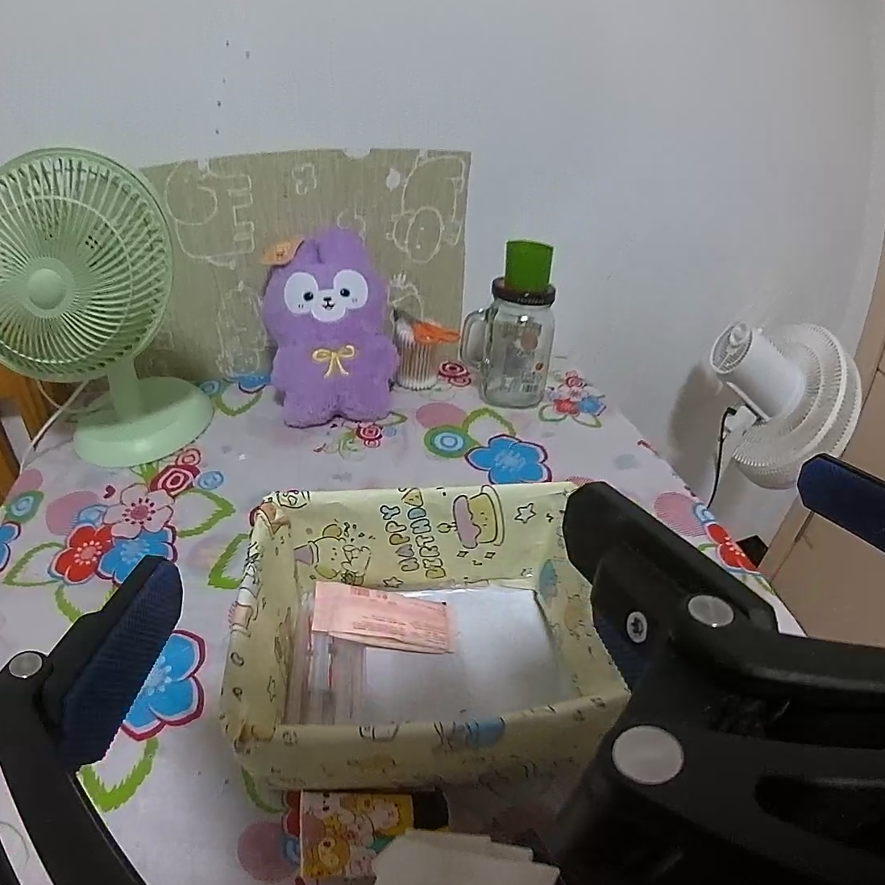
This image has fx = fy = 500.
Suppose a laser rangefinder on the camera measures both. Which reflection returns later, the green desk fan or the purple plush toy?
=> The purple plush toy.
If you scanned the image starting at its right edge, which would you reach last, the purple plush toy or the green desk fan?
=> The green desk fan.
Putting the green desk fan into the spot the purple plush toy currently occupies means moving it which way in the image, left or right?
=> Right.
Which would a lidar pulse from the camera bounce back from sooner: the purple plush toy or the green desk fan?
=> The green desk fan.
